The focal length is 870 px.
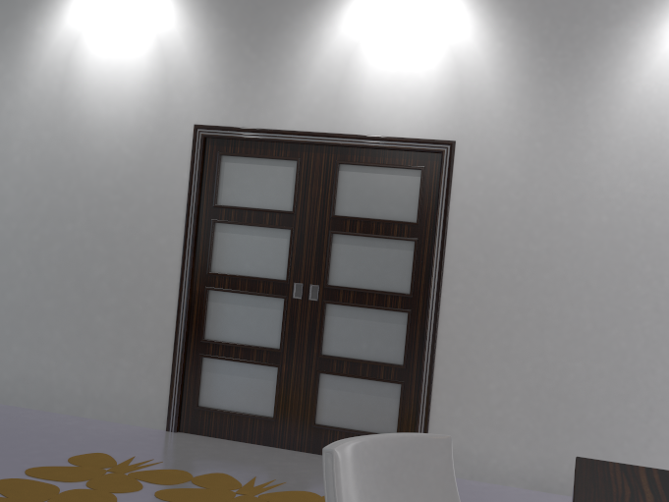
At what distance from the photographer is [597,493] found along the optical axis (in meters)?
2.38

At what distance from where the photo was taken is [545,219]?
17.0ft

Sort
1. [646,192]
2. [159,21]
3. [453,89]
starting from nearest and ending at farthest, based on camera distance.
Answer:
[646,192] < [453,89] < [159,21]

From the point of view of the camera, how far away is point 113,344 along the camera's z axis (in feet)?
19.7

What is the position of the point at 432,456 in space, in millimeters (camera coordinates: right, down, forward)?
(319, 666, 2823)

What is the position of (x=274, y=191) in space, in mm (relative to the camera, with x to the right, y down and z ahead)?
(-392, -393, 5719)

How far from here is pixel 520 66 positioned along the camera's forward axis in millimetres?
5242

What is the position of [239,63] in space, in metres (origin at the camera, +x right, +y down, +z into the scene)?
(-0.63, -1.24, 5.75)

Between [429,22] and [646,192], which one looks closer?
[646,192]

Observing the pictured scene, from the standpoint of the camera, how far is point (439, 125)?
5.38 m

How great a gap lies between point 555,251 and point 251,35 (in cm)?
241

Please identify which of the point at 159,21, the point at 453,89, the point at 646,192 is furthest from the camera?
the point at 159,21

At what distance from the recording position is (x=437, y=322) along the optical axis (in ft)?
17.6

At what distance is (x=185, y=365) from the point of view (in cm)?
587

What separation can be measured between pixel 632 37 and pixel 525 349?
6.39ft

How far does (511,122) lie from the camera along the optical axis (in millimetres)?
5253

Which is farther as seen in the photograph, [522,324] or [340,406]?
[340,406]

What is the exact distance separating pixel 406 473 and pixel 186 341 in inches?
131

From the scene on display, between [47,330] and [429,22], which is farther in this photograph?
[47,330]

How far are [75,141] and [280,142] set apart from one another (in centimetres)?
150

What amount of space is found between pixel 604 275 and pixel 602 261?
0.08 m

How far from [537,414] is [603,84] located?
1998 mm

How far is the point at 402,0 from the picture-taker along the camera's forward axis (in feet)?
17.9
